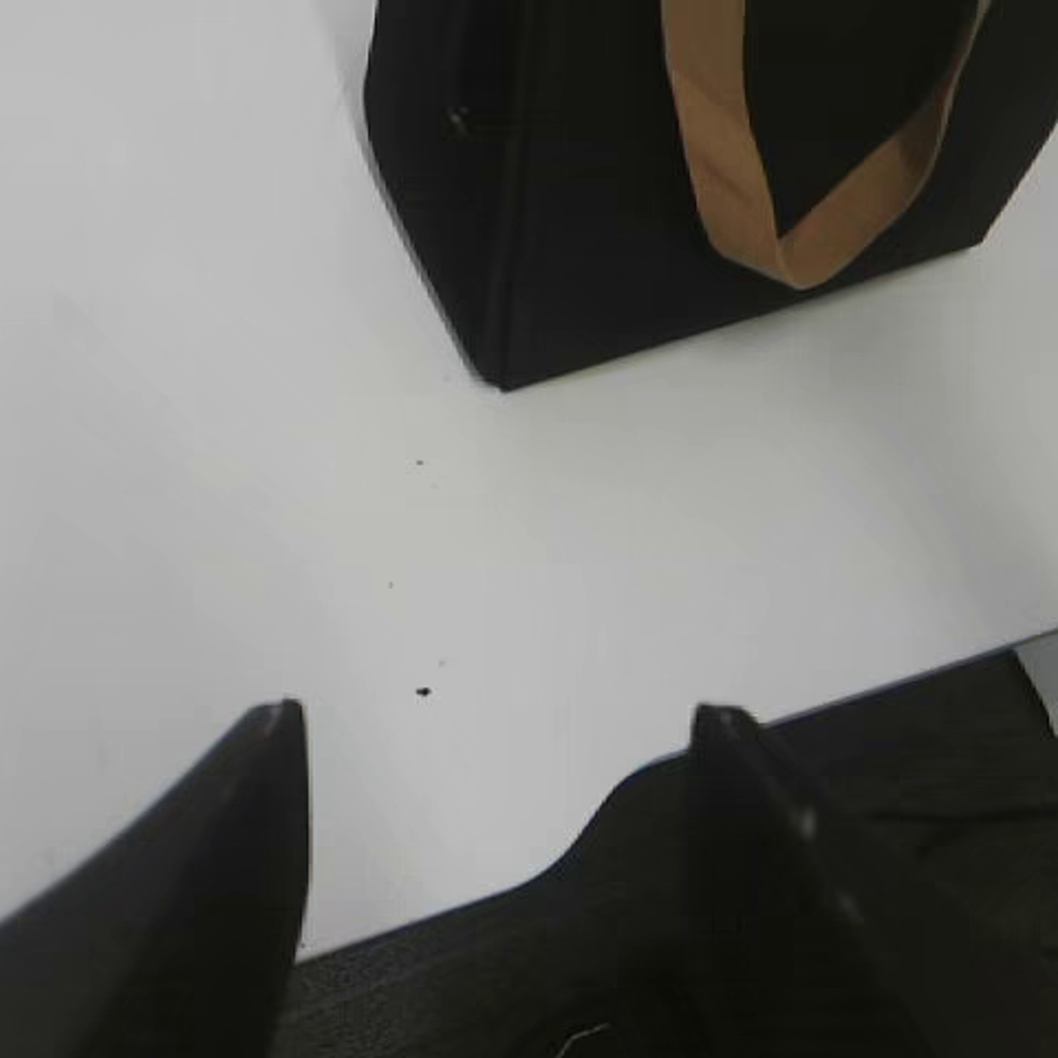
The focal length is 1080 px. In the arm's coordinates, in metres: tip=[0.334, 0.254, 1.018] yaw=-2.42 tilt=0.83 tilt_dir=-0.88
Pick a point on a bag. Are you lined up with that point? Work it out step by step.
Bag: at (620, 177)
Going straight down, the gripper lands at: (441, 1011)
Gap right in the picture ≈ 0.049 m
Gap up in the picture ≈ 0.238 m
Picture right, in the arm's axes = (cos(yaw), sin(yaw)) = (cos(-2.42), sin(-2.42)) = (-0.751, -0.661)
Picture up, in the arm's axes = (-sin(yaw), cos(yaw)) = (0.661, -0.751)
Move = gap right × picture right + gap up × picture up = 0.049 × (-0.751, -0.661) + 0.238 × (0.661, -0.751) = (0.121, -0.211) m
Target = tip + move = (0.334, 0.254) + (0.121, -0.211) = (0.455, 0.043) m
Distance to move = √(0.121² + (-0.211)²) = 0.243 m
Lined up (within 0.02 m)? 0.243 ≥ 0.02, so no
